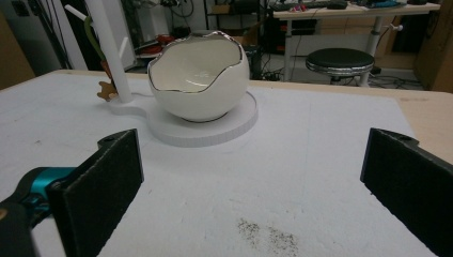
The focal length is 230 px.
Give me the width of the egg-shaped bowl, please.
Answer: 12.4 cm
